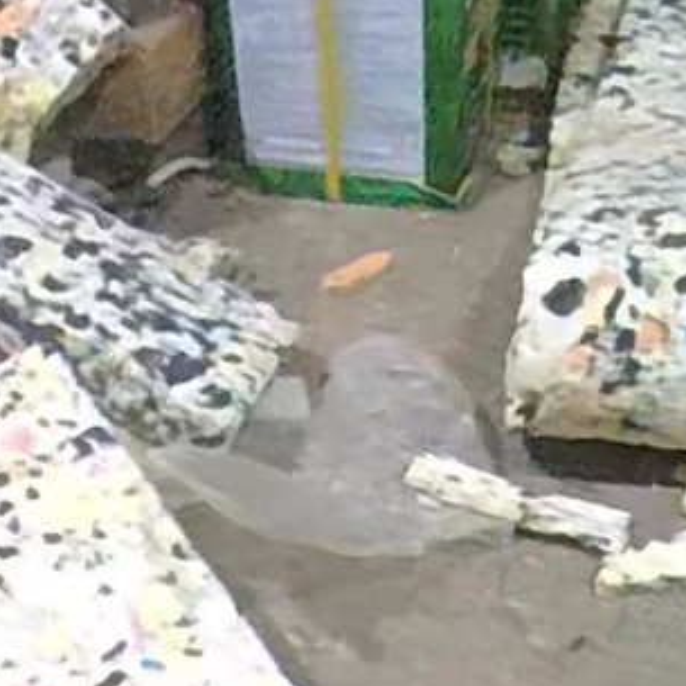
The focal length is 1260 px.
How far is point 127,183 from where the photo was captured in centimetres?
118.4

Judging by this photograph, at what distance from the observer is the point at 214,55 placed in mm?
1194

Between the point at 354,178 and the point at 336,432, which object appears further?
the point at 354,178

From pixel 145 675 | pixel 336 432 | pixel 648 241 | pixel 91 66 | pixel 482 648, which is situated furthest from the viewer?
pixel 91 66

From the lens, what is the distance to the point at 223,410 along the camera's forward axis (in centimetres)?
84.1

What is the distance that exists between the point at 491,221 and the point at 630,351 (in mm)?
437

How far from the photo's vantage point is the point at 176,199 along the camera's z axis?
46.69 inches

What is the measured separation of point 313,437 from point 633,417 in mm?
230

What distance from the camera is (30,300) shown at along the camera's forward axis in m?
0.839

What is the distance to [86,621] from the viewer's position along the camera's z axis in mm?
668

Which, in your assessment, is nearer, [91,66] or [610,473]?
[610,473]

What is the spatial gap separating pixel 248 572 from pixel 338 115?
0.549 metres

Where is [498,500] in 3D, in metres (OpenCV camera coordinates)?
(0.101, 0.103, 0.822)

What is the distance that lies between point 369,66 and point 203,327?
375 mm

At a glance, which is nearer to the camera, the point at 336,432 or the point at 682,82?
the point at 336,432

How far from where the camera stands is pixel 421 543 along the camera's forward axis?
796 mm

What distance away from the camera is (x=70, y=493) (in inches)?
28.67

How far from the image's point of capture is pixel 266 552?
2.609 ft

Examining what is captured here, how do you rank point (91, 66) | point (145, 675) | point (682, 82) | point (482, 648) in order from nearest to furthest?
point (145, 675)
point (482, 648)
point (91, 66)
point (682, 82)

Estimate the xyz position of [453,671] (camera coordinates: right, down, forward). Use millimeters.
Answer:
(64, 190, 724)

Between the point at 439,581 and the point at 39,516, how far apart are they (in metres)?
0.248

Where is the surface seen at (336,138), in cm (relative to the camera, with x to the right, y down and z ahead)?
(-0.7, -19.5, 121.1)

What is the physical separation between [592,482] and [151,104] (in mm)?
569
